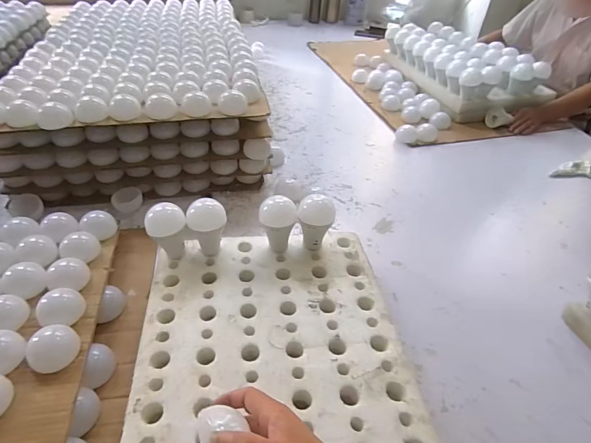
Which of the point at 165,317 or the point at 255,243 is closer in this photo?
the point at 165,317

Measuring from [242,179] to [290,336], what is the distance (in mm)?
500

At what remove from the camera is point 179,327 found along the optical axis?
0.54 meters

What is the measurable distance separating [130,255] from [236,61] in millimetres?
594

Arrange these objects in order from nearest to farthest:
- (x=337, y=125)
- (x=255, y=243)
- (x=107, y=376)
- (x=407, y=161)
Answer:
(x=107, y=376) → (x=255, y=243) → (x=407, y=161) → (x=337, y=125)

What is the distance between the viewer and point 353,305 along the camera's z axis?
0.59 m

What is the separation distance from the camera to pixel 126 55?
3.341 ft

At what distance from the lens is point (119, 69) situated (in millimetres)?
938

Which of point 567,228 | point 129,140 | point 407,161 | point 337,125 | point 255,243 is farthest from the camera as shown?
point 337,125

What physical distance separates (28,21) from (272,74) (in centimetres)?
92.4

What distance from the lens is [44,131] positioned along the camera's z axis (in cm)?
76.9

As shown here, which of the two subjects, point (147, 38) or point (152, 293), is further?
point (147, 38)

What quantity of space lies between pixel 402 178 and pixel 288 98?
0.60 meters

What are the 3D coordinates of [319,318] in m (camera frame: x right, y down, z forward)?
(0.036, 0.148, 0.568)

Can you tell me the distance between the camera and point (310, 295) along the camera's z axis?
59.9 centimetres

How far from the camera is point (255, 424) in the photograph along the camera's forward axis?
376 mm

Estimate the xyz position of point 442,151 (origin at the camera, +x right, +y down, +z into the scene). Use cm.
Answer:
(45.3, -21.6, 117.5)

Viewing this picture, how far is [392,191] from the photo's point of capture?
0.98m

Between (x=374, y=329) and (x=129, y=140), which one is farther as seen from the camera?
(x=129, y=140)

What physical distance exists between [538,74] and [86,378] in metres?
1.52

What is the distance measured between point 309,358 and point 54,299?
399 mm

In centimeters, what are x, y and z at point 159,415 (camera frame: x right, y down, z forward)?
(-16.6, 23.6, 44.6)

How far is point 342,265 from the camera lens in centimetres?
65.8
